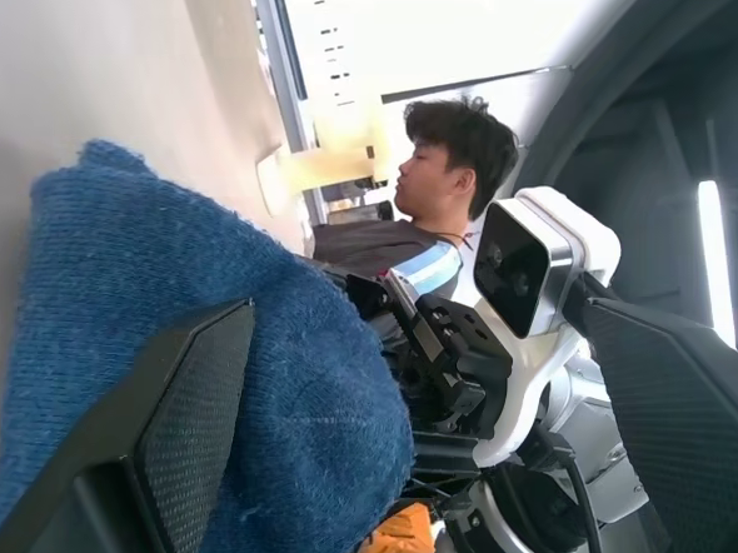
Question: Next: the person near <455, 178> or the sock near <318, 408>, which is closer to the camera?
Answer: The sock

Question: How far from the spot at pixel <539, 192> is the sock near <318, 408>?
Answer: 0.116 meters

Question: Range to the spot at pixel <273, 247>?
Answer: 0.114 meters

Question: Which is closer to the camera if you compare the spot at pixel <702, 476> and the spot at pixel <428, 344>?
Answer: The spot at pixel <702, 476>

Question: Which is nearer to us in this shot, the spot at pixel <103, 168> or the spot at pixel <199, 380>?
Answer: The spot at pixel <199, 380>

